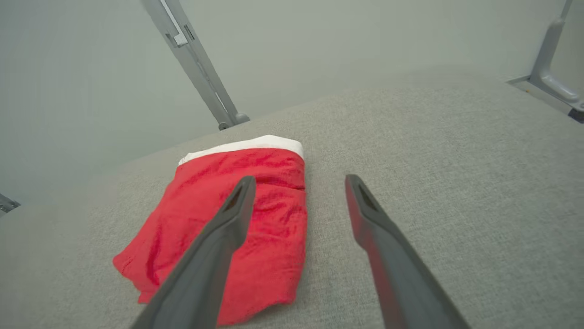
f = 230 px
How far back from the lens is the spot at <160, 77>? Answer in a sentence.
Answer: From the viewpoint of this photo, the spot at <160, 77> is 60.4 cm away.
distance from camera to the spot at <101, 41>? Answer in a sentence.
Answer: The spot at <101, 41> sits 52.9 cm from the camera.
How far from the camera would you say the spot at <304, 294> is? Answer in a sentence.
Answer: Along the camera's viewing axis, the spot at <304, 294> is 16.9 cm out.
What's the spatial distance between the spot at <160, 77> and the spot at <461, 184>? Answer in a sentence.
Answer: The distance separating the spot at <160, 77> and the spot at <461, 184> is roughly 69.5 cm.
Does the spot at <148, 240> lie beyond 29 cm of the camera? Reply YES or NO.
Answer: NO
